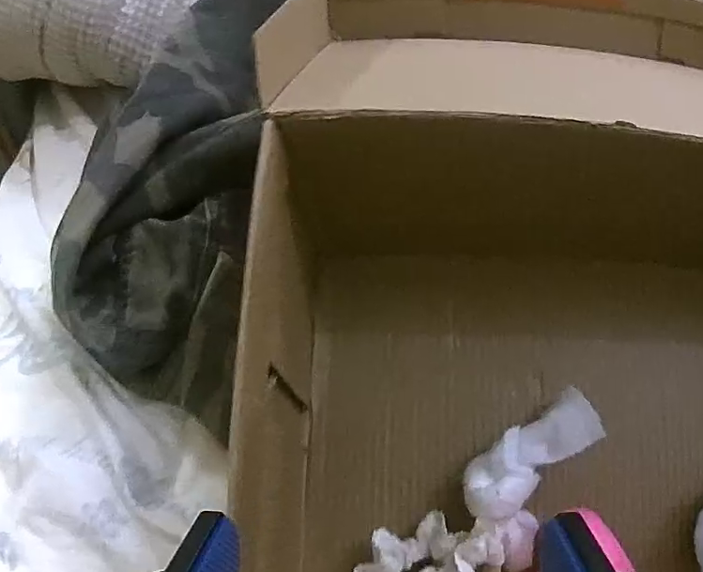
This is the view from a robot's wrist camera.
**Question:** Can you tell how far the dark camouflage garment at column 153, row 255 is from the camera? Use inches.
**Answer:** 10.9 inches

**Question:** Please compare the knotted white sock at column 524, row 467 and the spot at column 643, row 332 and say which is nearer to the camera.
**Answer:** The knotted white sock at column 524, row 467

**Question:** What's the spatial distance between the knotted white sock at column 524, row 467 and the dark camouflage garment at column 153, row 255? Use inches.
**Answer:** 7.9 inches

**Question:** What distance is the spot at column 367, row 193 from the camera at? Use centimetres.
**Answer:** 23.7 centimetres

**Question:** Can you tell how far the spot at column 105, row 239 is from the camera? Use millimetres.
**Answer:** 282 millimetres

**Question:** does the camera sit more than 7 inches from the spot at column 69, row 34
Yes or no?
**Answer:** Yes

